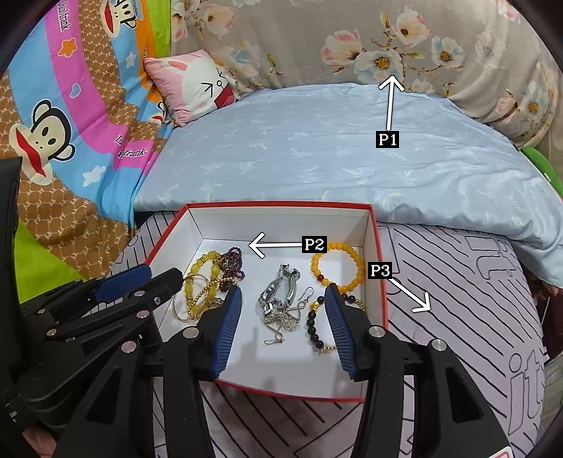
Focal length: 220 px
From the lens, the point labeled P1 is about 67.4 centimeters away.
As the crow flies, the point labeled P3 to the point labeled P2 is 22.7 centimeters.
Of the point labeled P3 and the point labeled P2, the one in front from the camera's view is the point labeled P3.
